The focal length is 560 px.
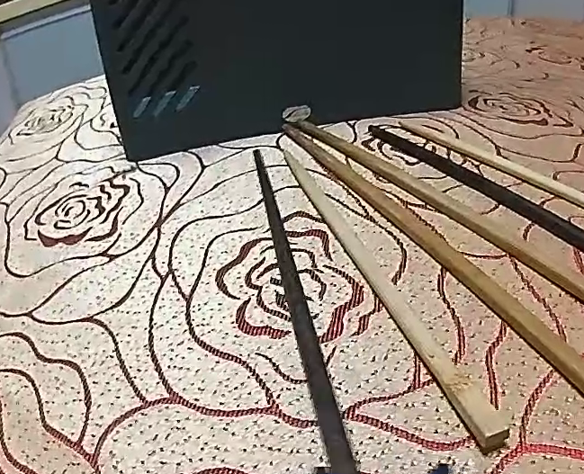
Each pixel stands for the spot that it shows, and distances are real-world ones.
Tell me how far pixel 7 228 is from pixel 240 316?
173mm

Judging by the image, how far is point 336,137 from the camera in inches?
11.80

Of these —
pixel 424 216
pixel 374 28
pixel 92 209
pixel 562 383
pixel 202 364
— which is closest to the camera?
pixel 562 383

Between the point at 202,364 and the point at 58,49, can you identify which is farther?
the point at 58,49

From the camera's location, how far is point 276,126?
0.328 meters

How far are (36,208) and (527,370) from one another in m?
0.267

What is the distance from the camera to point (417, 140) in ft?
0.965

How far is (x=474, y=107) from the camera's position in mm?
336

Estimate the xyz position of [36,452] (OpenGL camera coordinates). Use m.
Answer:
(-0.080, -0.060, -0.146)

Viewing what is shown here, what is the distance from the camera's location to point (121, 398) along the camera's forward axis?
0.160 meters

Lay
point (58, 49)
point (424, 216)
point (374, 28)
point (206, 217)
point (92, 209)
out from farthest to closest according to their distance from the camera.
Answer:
point (58, 49), point (374, 28), point (92, 209), point (206, 217), point (424, 216)

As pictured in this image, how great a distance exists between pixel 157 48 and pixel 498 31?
0.397 m

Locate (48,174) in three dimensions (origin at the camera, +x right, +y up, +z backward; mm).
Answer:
(-159, 47, -339)

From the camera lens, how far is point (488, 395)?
0.464 feet

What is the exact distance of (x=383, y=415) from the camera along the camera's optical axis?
0.464ft

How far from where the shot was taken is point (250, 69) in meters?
0.306

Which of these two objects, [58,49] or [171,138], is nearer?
[171,138]

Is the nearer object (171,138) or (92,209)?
(92,209)

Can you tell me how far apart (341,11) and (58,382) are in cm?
23.6

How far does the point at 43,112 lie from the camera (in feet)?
1.601

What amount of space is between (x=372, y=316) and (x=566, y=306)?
6.6 cm

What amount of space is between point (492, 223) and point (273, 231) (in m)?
0.089

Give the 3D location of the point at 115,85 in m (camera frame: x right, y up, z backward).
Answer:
(-0.101, 0.089, -0.299)
